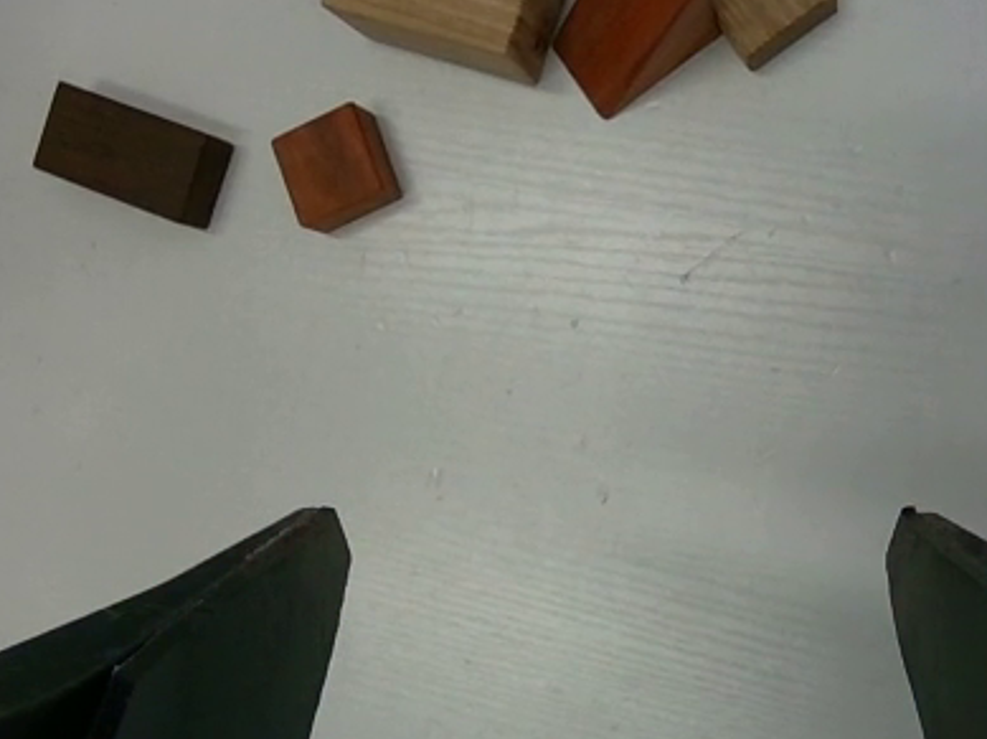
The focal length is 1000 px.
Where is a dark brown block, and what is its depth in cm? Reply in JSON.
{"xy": [138, 156], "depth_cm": 31.2}
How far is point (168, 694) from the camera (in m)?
0.093
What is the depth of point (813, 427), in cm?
28.1
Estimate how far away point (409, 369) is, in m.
0.307
